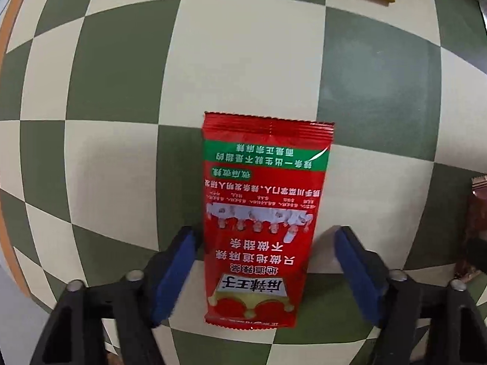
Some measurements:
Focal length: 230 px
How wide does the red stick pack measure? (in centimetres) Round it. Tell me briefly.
Just about 5 centimeters.
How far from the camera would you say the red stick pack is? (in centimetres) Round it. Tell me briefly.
About 10 centimeters from the camera.
